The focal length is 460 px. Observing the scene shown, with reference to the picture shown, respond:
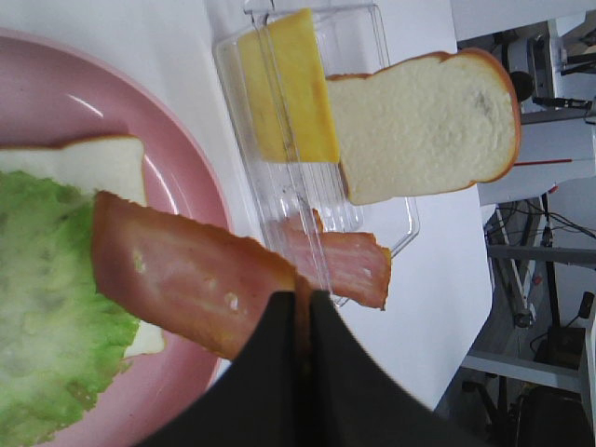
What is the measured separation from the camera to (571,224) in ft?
10.889

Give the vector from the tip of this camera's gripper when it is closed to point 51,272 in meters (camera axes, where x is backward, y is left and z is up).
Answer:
(-0.065, 0.098, 0.004)

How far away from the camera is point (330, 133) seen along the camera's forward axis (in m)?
0.244

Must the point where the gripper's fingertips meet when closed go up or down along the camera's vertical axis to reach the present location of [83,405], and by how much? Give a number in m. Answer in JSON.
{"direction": "down", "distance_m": 0.054}

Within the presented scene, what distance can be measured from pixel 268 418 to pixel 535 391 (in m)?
2.606

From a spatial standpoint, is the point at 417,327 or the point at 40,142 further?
the point at 417,327

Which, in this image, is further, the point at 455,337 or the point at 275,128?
the point at 455,337

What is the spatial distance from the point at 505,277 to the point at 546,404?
101.3cm

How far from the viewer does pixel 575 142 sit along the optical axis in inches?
56.55

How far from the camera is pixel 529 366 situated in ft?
5.929

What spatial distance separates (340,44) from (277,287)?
0.984 feet

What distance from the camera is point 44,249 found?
0.182 metres

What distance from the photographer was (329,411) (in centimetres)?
6.8

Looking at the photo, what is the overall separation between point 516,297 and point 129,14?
10.857 feet

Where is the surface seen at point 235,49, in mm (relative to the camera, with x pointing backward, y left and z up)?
(-283, 38, 94)

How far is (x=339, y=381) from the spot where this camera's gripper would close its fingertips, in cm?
4.5

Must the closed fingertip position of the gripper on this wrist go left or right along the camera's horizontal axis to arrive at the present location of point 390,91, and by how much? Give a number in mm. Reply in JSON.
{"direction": "right", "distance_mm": 69}

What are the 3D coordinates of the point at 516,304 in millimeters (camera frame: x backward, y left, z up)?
(-3097, -1469, -681)

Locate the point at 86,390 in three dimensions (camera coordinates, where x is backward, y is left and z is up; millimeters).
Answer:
(-197, 89, -80)

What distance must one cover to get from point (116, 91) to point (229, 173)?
10.0 centimetres

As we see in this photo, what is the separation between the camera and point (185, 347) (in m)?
0.250

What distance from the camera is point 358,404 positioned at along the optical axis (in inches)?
2.73

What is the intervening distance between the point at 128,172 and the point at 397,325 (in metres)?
0.338

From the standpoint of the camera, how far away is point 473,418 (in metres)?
2.607

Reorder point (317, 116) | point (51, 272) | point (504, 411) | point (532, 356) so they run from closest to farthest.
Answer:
point (51, 272) < point (317, 116) < point (504, 411) < point (532, 356)

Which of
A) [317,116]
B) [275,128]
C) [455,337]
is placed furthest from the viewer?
[455,337]

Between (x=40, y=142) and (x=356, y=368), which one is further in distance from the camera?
(x=40, y=142)
